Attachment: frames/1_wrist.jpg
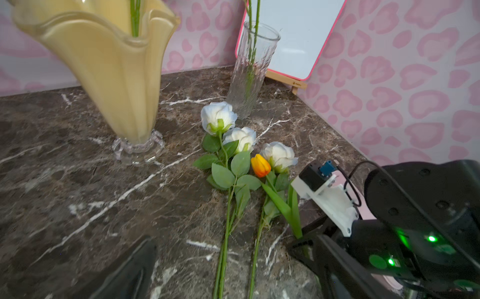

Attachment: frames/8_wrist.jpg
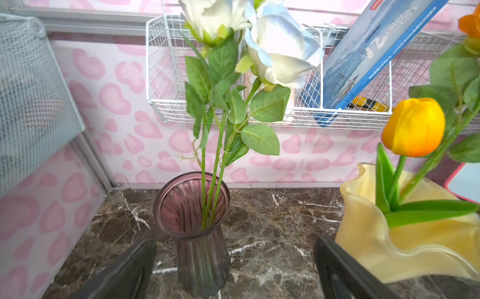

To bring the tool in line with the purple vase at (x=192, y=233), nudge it left.
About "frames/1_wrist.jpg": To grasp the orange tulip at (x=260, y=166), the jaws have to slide right.
